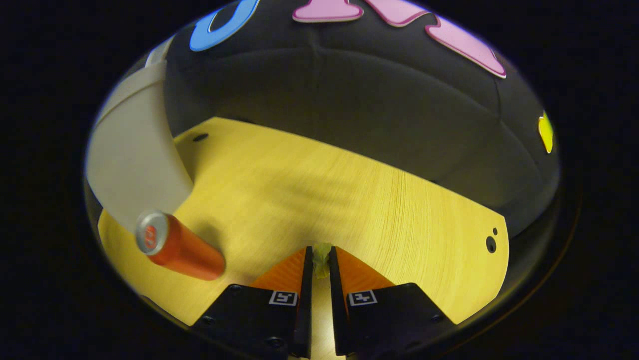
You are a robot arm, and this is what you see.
Operator: How far would I have to move to get from the spot at (x=299, y=285) to the spot at (x=381, y=119) in a straight line?
A: 0.146 m
B: 0.073 m
C: 0.295 m
Robot: C
Operator: How far would I have to move to get from the spot at (x=352, y=183) to the spot at (x=441, y=210) in a straight line?
A: 0.197 m
B: 0.349 m
Robot: A
Operator: How far would I have to move to get from the spot at (x=309, y=140) to the spot at (x=425, y=258) in a straight line?
A: 0.368 m
B: 0.559 m
Robot: A
Operator: I want the depth gap: how far behind the spot at (x=425, y=258) is the spot at (x=352, y=183)?
A: 0.032 m
B: 0.104 m
C: 0.057 m
Robot: B
Operator: What's the camera depth reading for the spot at (x=309, y=140)?
A: 0.375 m
B: 0.784 m
Robot: A
Operator: From where this photo was taken, how far away is the spot at (x=381, y=119)?
A: 1.208 m
B: 0.116 m
C: 0.552 m
D: 0.253 m
Robot: D
Operator: What's the camera's distance to the spot at (x=299, y=285)?
A: 0.076 m
B: 0.009 m
C: 0.037 m
D: 0.018 m
Robot: A
